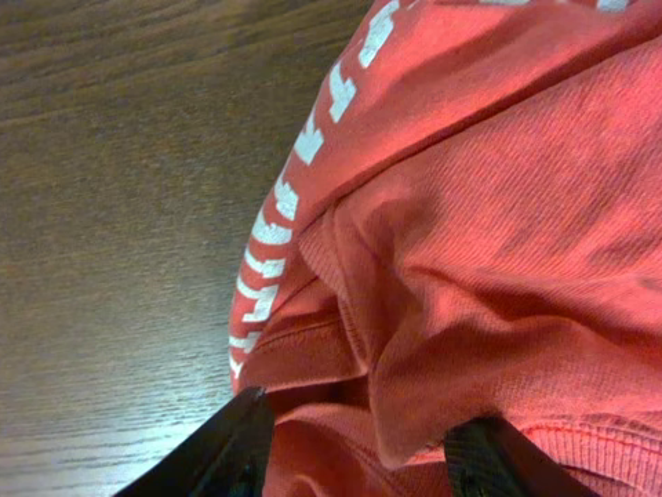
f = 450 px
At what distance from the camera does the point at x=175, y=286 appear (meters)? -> 0.180 m
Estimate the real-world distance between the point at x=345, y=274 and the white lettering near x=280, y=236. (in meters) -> 0.020 m
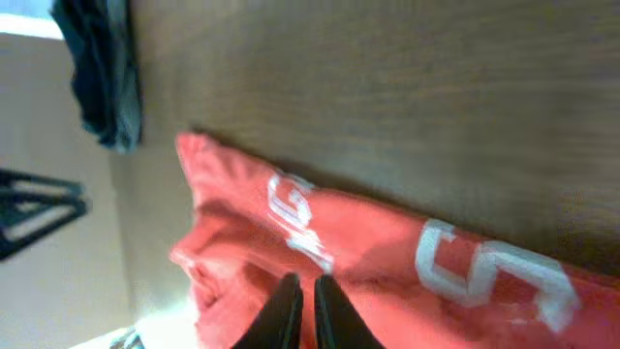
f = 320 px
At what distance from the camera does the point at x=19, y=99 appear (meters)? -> 0.736 m
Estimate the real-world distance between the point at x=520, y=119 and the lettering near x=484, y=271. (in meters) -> 0.055 m
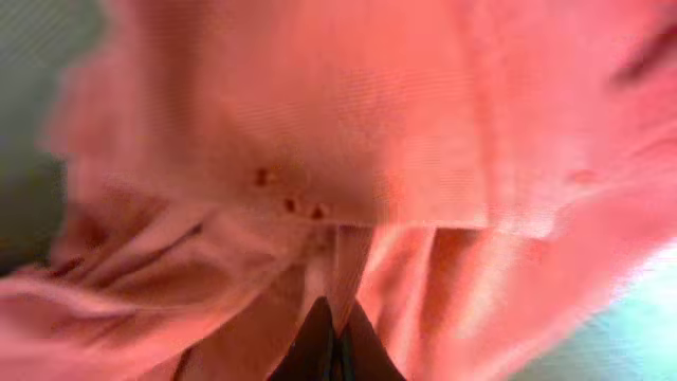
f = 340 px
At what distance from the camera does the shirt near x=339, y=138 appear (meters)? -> 0.107 m
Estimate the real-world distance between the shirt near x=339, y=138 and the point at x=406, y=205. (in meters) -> 0.030 m
